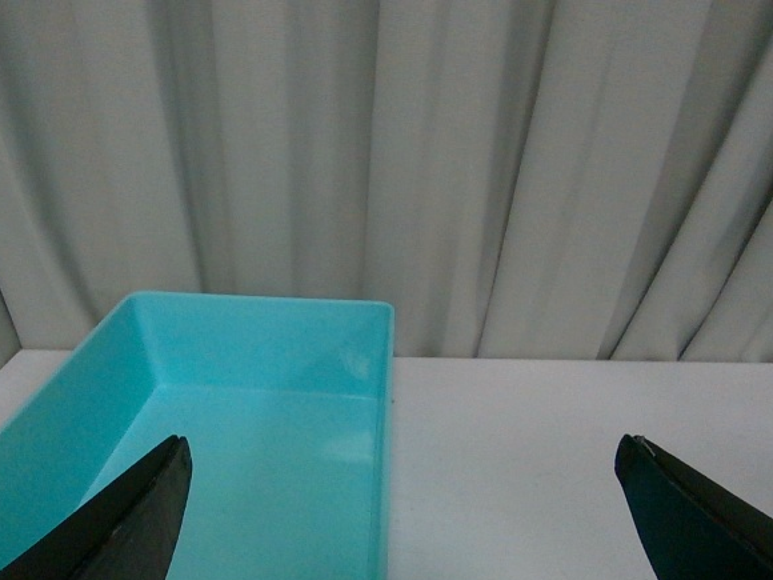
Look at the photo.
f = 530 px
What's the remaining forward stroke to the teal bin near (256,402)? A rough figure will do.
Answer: Close to 33cm.
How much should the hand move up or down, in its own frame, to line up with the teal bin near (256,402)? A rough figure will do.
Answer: Shift 25cm down.
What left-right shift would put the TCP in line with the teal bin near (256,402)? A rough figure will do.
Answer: 10cm to the left, approximately.
